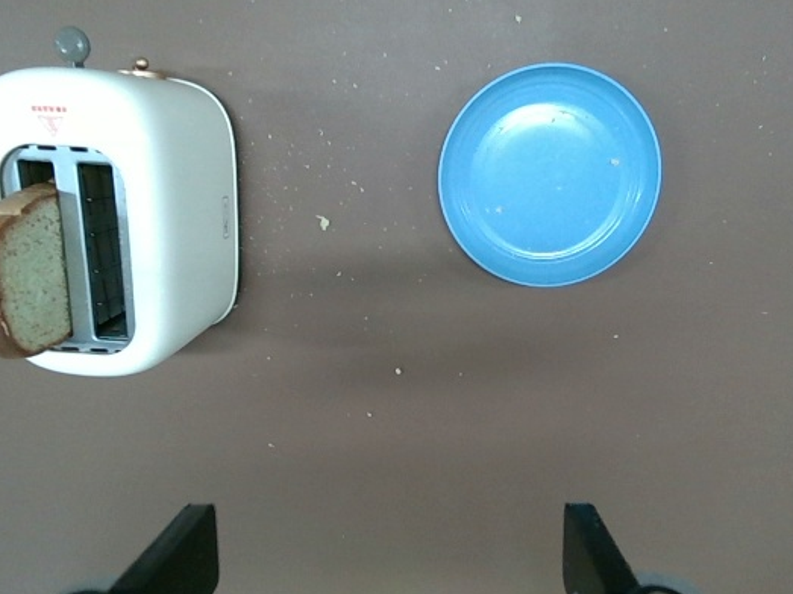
If the gripper was sweeping rightward in the camera view to line up with the bread at (11, 250) and stopped now, which describes its error, stopped short or overshot?
Overshot

If I stand where the camera is, which way do I move my hand to go from the bread at (11, 250) to the toaster at (132, 143), right or left?
Right

Which side should I shove the blue plate at (551, 155) from, left or right, so it slides out of the frame across the more distant side edge?
Right

